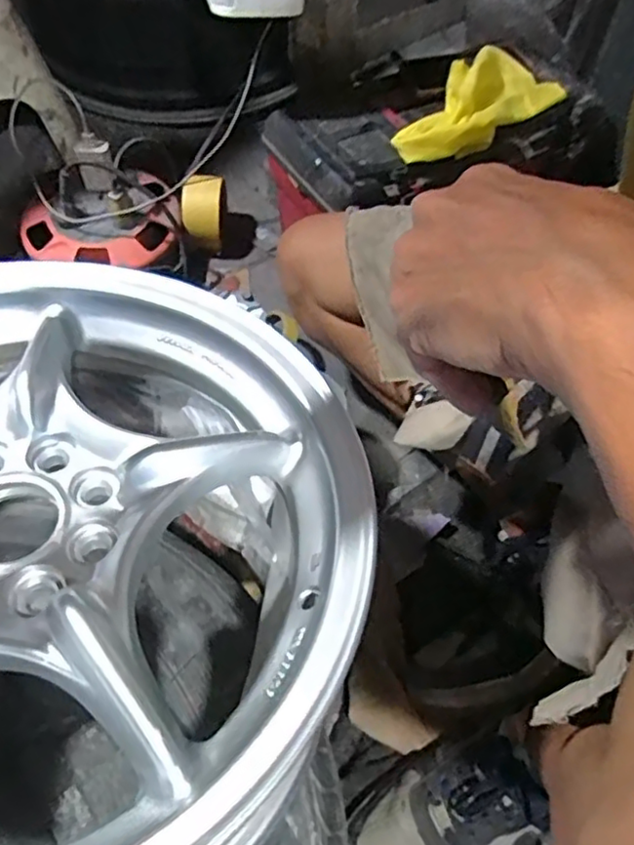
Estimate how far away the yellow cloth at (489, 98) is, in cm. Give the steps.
Edge pixels: (396, 151), (527, 68)
Actual size ≈ 18.5 cm
Size in pixels = √((527 - 396)² + (151 - 68)²) = 155 px
Focal length ≈ 630 px
Distance = focal length · actual size / size in pixels = 630 · 18.5 / 155 = 75.2 cm
